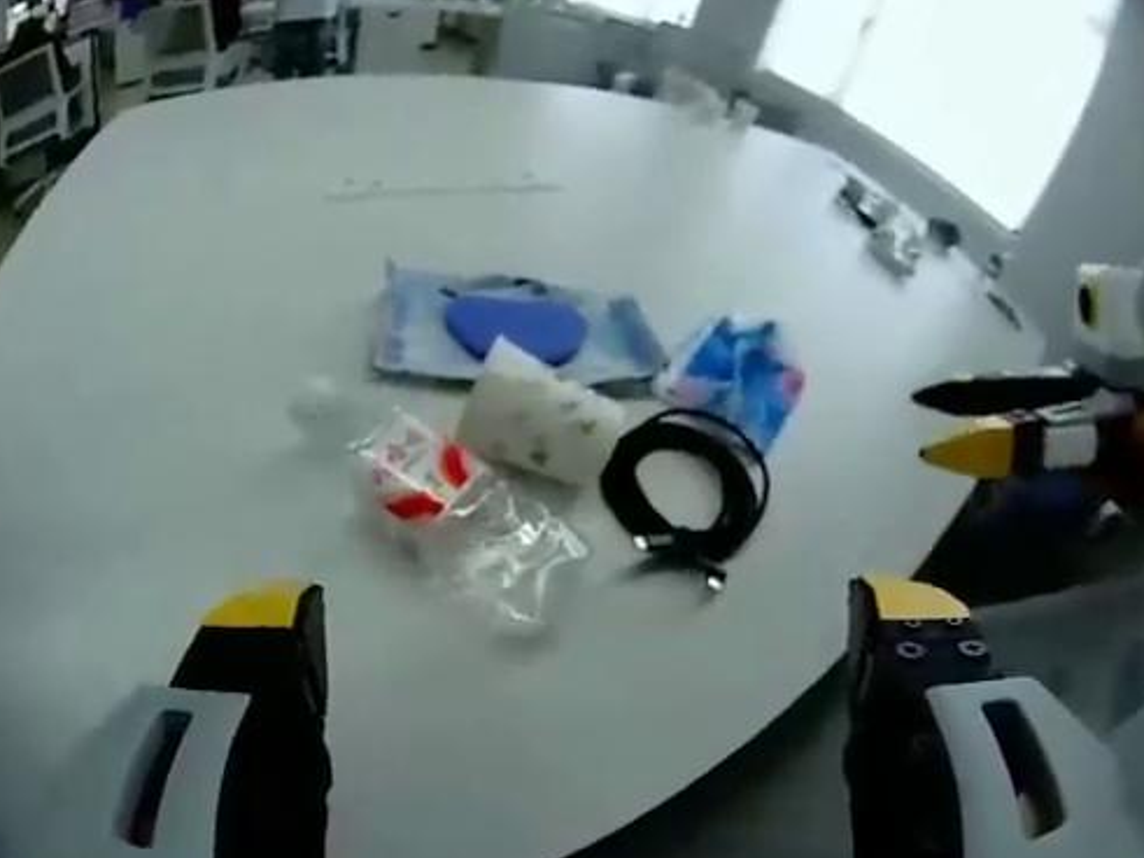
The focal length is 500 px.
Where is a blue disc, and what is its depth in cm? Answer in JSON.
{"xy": [511, 322], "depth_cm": 37.3}
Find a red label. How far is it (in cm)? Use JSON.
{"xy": [413, 504], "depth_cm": 20.7}
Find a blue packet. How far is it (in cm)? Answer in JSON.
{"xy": [737, 376], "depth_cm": 36.0}
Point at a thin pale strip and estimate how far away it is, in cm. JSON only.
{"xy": [439, 190], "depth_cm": 52.2}
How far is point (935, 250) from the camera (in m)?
1.130
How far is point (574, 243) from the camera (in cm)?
50.6
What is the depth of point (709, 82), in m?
2.243
